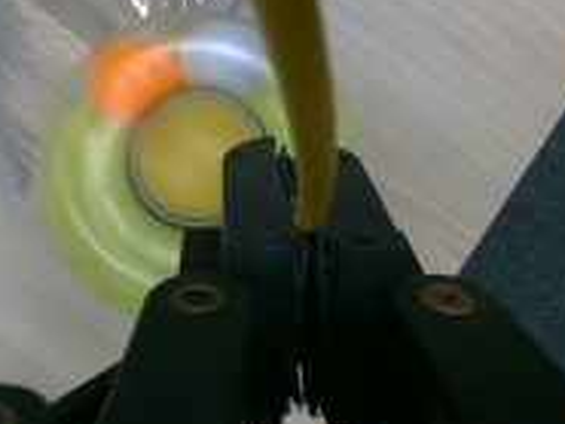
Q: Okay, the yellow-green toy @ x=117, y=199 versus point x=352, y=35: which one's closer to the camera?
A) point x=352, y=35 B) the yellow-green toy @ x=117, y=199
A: B
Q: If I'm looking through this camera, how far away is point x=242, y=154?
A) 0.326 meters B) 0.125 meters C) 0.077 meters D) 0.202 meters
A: B
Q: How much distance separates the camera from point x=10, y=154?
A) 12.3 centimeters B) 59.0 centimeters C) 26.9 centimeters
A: C
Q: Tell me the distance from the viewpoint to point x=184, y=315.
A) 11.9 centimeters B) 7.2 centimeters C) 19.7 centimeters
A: B
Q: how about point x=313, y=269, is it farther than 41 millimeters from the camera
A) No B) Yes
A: B
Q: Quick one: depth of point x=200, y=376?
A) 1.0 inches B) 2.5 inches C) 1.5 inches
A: B
